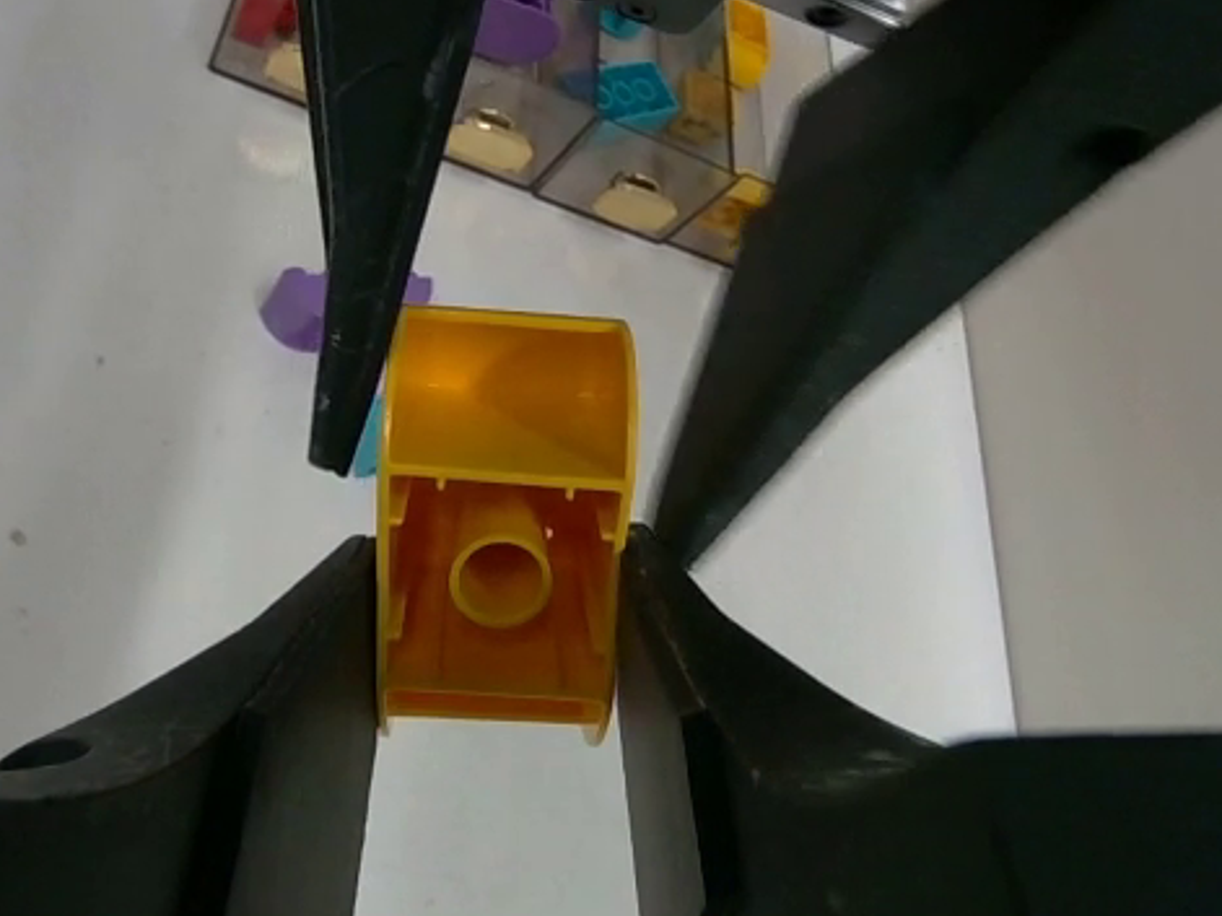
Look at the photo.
> Would a 5 cm slot accommodate the yellow-orange lego at [507, 478] widthwise? Write 1 for yes and 0 for no.
1
> camera to the yellow-orange lego at [507, 478] distance pls
[centimeters] Leave out the unit.
12.8
> Could you work out the distance between the purple lego at [517, 32] and the yellow-orange lego at [507, 478]? [centimeters] Leave out the unit.
42.3
